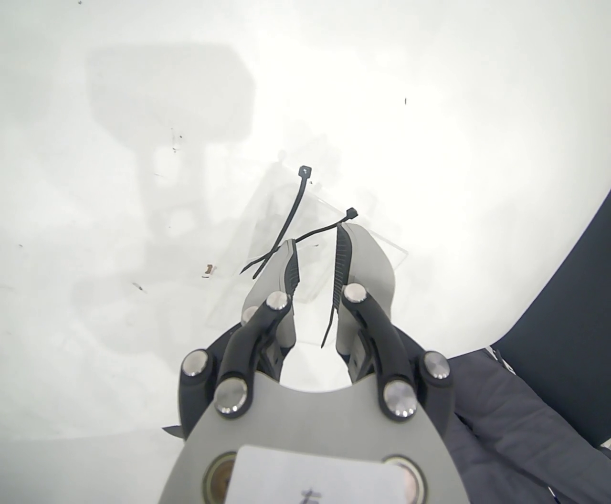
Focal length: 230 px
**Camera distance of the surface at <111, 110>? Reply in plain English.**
Measured from the camera, the surface at <111, 110> is 4 in away.

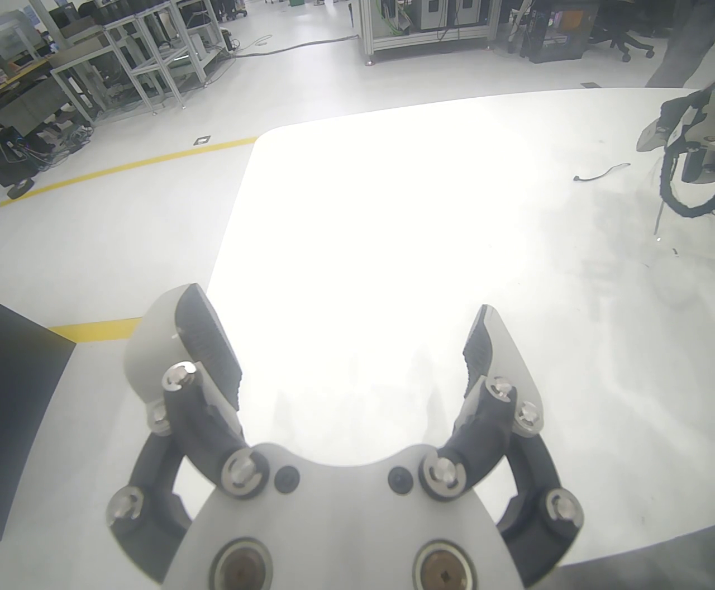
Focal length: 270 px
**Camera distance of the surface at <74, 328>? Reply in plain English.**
Measured from the camera, the surface at <74, 328> is 49 in away.

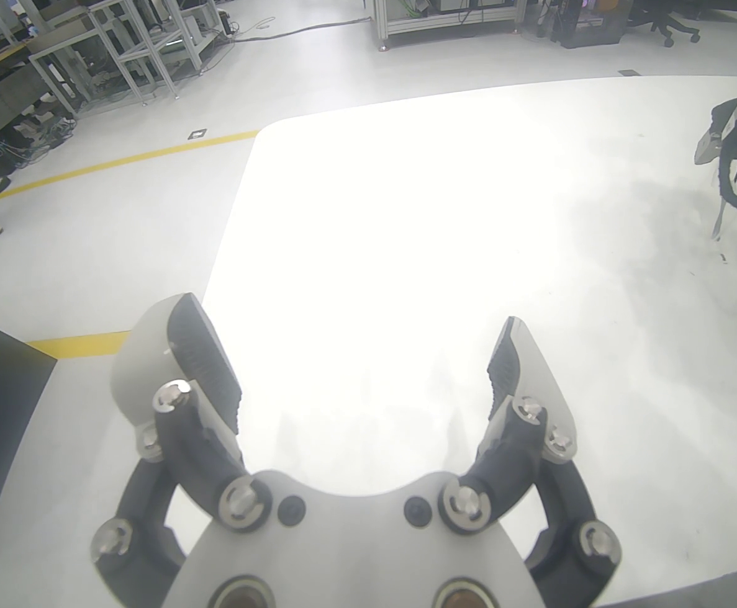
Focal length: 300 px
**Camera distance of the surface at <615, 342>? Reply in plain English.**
Measured from the camera, the surface at <615, 342> is 8 in away.

